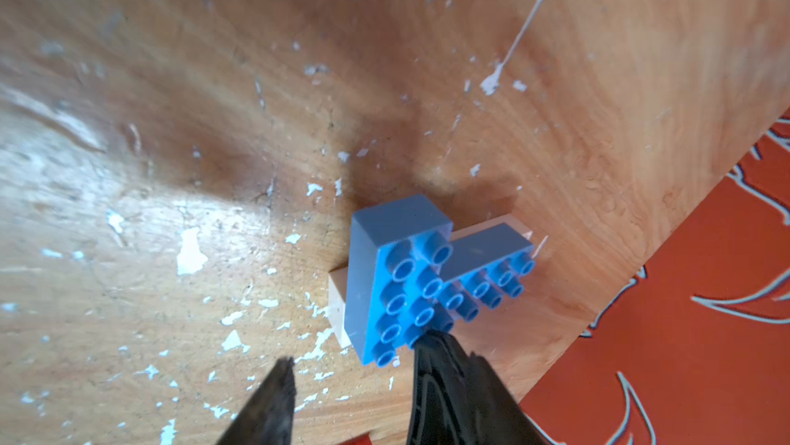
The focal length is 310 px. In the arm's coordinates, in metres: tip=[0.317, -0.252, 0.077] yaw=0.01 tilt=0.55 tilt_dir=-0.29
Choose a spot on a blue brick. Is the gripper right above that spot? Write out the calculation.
Blue brick: at (416, 279)
Going straight down, the gripper lands at: (301, 251)
Gap right in the picture: about 0.033 m
Gap up in the picture: about 0.001 m
Picture right, in the arm's axes = (cos(yaw), sin(yaw)) = (cos(0.01), sin(0.01)) = (1.000, 0.010)
Picture up, in the arm's axes = (-sin(yaw), cos(yaw)) = (-0.010, 1.000)
Move = gap right * picture right + gap up * picture up = 0.033 * (1.000, 0.010) + 0.001 * (-0.010, 1.000) = (0.033, 0.001) m
Goal = tip + move = (0.317, -0.252) + (0.033, 0.001) = (0.350, -0.251) m
Distance to move = sqrt(0.033^2 + 0.001^2) = 0.033 m
Lined up (within 0.02 m)? 0.033 >= 0.02, so no
